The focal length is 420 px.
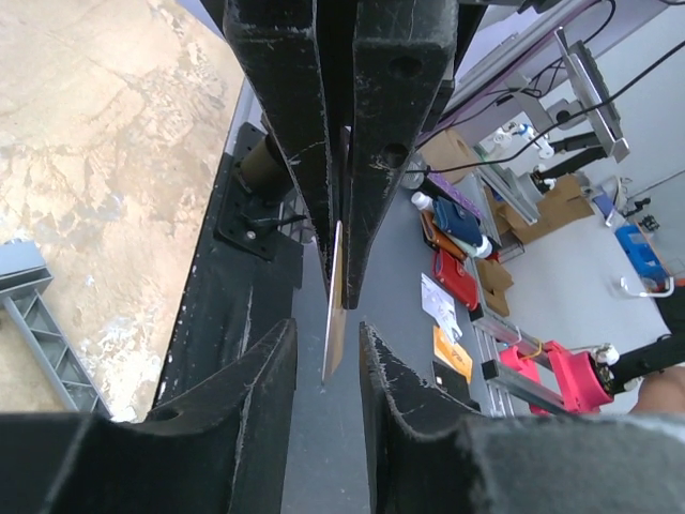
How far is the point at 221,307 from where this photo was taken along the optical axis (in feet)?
1.255

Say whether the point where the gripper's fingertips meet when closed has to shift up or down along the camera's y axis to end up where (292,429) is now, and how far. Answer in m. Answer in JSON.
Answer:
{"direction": "down", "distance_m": 0.127}

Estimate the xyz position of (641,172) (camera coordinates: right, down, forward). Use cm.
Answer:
(183.1, -54.9, 258.4)

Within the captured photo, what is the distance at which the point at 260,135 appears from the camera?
0.548 m

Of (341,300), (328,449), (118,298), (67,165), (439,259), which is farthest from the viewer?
(439,259)

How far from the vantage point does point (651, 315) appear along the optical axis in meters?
2.233

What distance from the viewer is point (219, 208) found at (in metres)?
0.439

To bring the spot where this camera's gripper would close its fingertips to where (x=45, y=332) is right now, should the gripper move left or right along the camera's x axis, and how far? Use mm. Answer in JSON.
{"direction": "left", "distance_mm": 181}

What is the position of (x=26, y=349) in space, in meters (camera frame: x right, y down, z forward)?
(-0.205, 0.057, 0.262)

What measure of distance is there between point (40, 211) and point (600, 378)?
3.097 feet

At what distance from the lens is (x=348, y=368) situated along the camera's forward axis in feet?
1.510

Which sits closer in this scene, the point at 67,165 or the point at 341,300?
the point at 341,300

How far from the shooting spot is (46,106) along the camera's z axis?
354 millimetres

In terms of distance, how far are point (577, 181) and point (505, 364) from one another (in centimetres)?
237.2

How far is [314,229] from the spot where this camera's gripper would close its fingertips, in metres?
0.036

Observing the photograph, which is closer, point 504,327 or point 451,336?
point 451,336

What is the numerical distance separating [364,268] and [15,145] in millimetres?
320

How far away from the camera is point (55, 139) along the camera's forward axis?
13.57 inches

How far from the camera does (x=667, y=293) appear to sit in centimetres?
228.0

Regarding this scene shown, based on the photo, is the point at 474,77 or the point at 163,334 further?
the point at 474,77

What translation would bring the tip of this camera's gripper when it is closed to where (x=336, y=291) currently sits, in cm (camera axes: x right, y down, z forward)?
(0.3, -1.2, 1.7)

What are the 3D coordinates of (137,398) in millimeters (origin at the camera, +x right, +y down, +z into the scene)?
(-152, 99, 297)

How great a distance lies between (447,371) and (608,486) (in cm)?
61.0

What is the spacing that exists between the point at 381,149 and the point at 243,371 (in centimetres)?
7.4

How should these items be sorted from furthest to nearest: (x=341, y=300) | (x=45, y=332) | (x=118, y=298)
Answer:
(x=118, y=298)
(x=45, y=332)
(x=341, y=300)

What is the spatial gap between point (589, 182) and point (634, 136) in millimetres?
371

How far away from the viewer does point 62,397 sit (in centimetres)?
24.9
